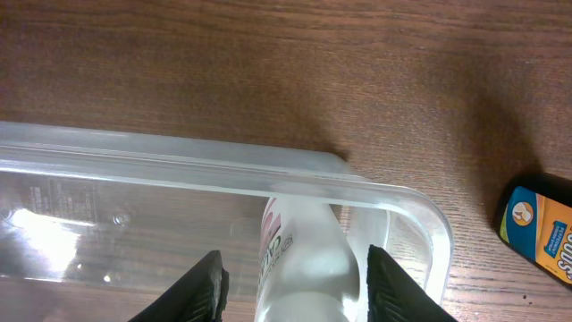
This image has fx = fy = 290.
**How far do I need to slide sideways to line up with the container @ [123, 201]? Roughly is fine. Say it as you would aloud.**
left by one hundred eight millimetres

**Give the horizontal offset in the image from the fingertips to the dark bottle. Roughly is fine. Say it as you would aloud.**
right by one hundred thirty-nine millimetres

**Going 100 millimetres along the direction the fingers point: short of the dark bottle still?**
no

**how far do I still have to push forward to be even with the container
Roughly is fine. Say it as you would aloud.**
ninety-three millimetres

